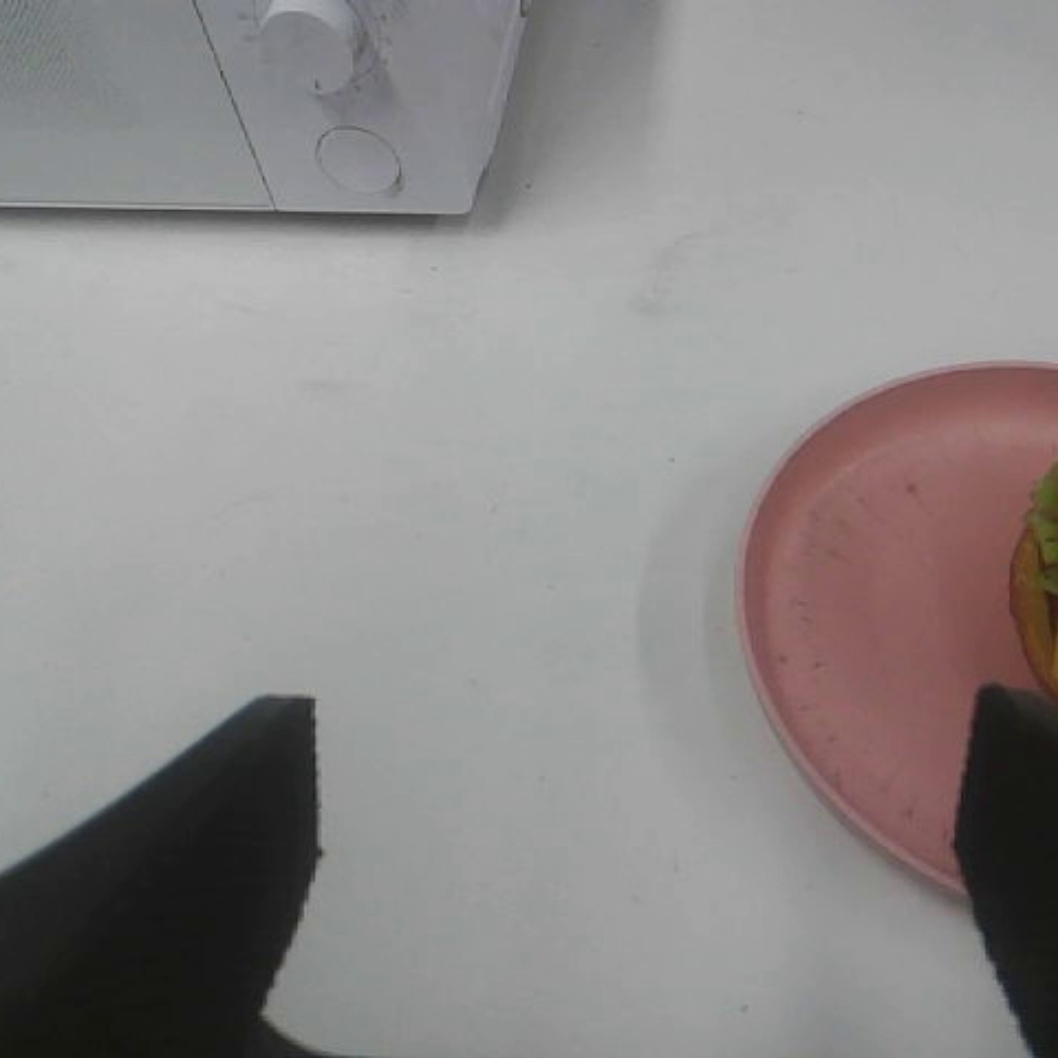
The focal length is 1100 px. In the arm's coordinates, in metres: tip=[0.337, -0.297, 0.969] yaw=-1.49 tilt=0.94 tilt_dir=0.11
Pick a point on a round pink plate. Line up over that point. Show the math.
Round pink plate: at (882, 616)
Spot straight below the gripper: (656, 1045)
Offset right in the picture: about 0.083 m
Offset up in the picture: about 0.134 m
Picture right, in the arm's axes = (cos(yaw), sin(yaw)) = (cos(-1.49), sin(-1.49)) = (0.081, -0.997)
Picture up, in the arm's axes = (-sin(yaw), cos(yaw)) = (0.997, 0.081)
Move = offset right * picture right + offset up * picture up = 0.083 * (0.081, -0.997) + 0.134 * (0.997, 0.081) = (0.140, -0.072) m
New position = tip + move = (0.337, -0.297) + (0.140, -0.072) = (0.477, -0.369) m
Distance to move = sqrt(0.140^2 + (-0.072)^2) = 0.157 m
Lined up to begin with (within 0.02 m)? 0.157 >= 0.02, so no
